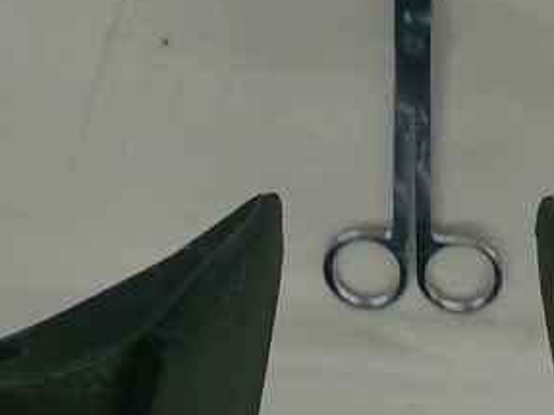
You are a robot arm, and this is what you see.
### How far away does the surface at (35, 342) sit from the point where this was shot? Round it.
0.08 metres

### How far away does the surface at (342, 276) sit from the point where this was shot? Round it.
0.24 metres

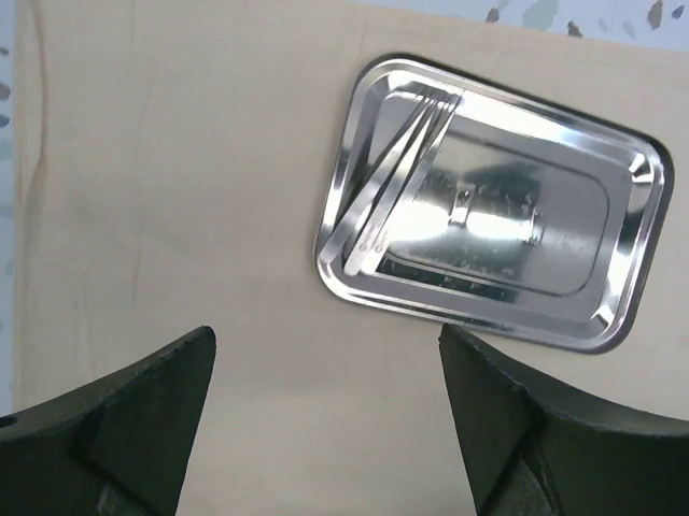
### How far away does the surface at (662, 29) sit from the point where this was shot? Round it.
0.31 metres

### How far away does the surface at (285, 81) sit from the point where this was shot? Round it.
0.26 metres

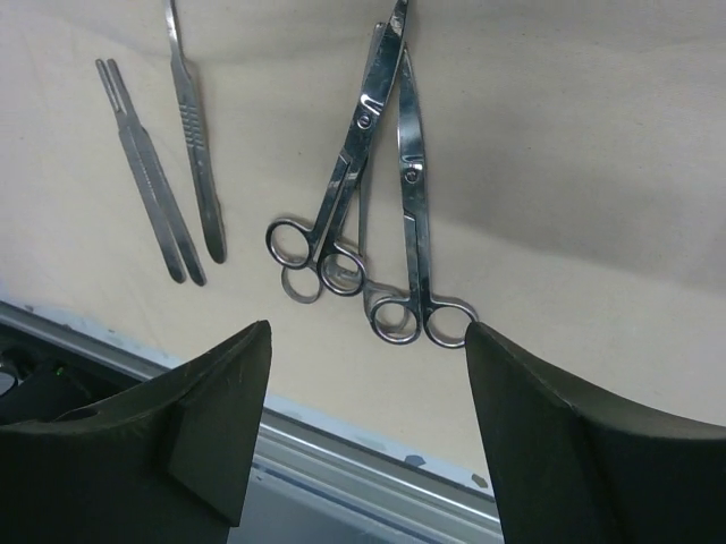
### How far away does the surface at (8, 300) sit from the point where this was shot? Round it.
0.38 metres

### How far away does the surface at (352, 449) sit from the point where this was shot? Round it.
0.32 metres

